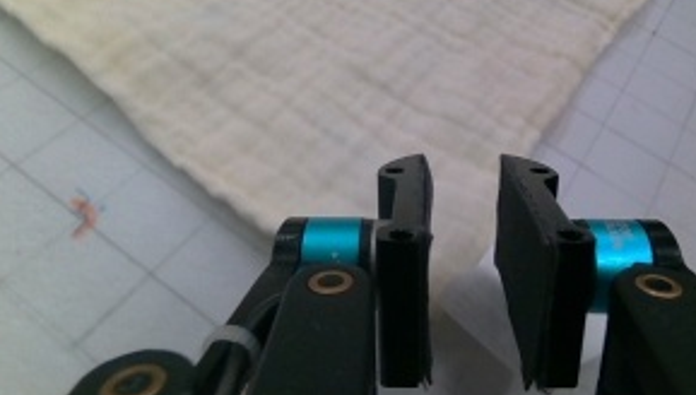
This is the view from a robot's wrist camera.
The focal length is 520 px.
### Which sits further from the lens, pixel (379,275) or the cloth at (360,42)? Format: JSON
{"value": "cloth at (360,42)"}

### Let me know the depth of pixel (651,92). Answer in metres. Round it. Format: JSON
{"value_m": 0.17}

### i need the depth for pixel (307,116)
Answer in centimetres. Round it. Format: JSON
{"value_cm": 16}

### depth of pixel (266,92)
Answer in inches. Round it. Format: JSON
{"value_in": 6}

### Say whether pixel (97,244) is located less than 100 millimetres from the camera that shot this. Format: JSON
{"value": false}

